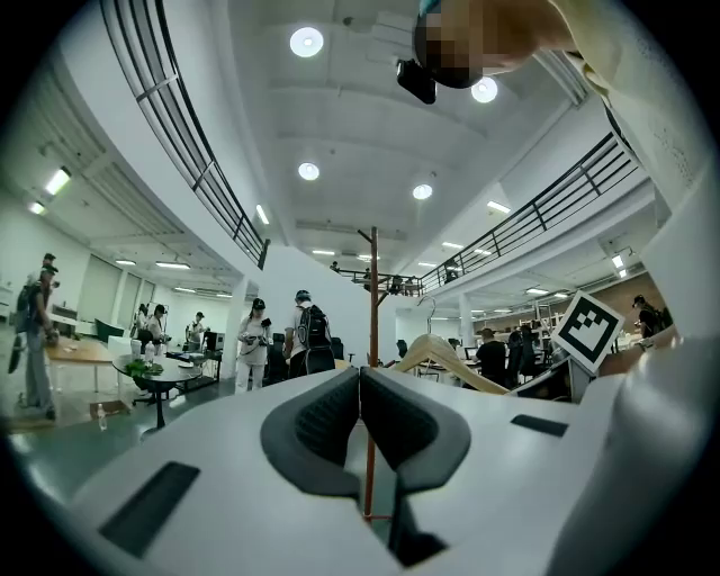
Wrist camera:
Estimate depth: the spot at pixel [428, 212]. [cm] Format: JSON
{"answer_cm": 645.6}

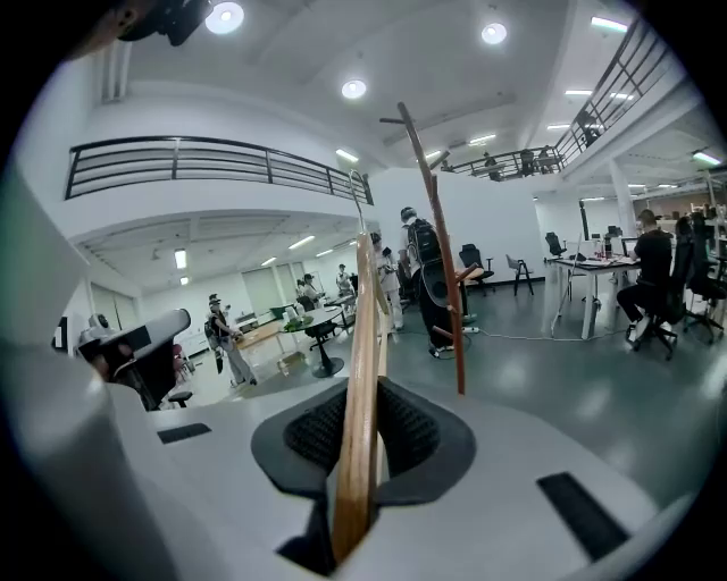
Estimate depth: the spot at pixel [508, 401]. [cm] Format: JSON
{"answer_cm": 104.1}

